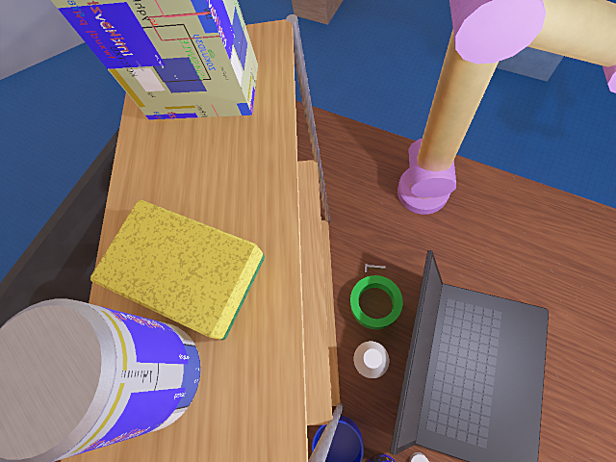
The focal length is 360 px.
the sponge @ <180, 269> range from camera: 269 millimetres.
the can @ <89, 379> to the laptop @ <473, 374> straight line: 747 millimetres.
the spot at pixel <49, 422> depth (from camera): 160 millimetres.
